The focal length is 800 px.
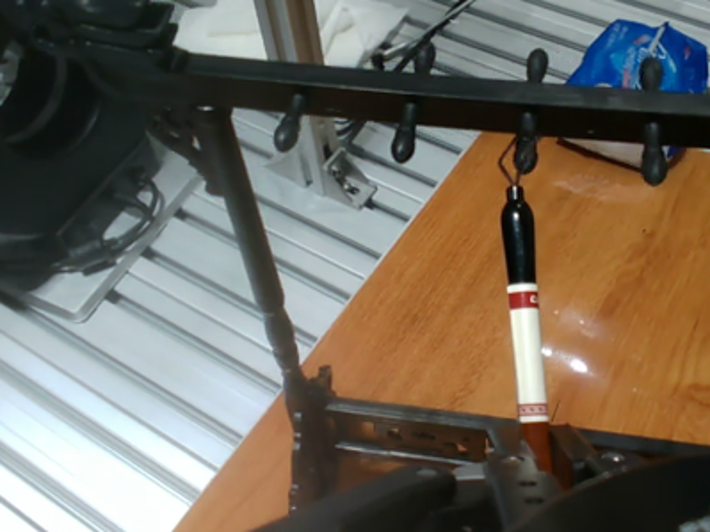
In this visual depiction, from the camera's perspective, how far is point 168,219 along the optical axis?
681 mm

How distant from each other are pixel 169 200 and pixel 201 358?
0.157 metres

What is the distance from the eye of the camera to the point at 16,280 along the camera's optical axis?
64.7cm

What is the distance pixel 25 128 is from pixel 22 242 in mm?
86

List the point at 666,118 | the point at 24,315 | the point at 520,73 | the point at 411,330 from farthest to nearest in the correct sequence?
the point at 520,73 > the point at 24,315 > the point at 411,330 > the point at 666,118

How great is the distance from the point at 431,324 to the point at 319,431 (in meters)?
0.175

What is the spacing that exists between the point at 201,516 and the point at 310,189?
288mm

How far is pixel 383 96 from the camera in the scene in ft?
0.789

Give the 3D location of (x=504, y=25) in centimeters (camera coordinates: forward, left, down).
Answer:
(80.4, -15.1, -24.2)

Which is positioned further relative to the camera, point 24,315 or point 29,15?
point 24,315

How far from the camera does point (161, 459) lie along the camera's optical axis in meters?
0.554

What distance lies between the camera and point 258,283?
336 millimetres

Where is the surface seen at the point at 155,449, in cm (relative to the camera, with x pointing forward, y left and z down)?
(55.9, 13.5, 12.5)

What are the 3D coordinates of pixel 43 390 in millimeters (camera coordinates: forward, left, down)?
(594, 223, 89)

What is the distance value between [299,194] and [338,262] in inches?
3.25

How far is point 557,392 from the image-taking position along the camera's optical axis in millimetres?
553

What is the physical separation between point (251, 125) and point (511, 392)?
0.354 m

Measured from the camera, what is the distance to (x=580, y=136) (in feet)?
0.779

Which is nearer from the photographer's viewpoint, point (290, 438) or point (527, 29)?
point (290, 438)

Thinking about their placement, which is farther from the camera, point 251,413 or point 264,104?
point 251,413

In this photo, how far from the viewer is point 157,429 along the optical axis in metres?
0.567

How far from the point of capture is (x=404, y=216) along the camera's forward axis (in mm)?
664

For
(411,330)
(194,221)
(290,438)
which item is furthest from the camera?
(194,221)
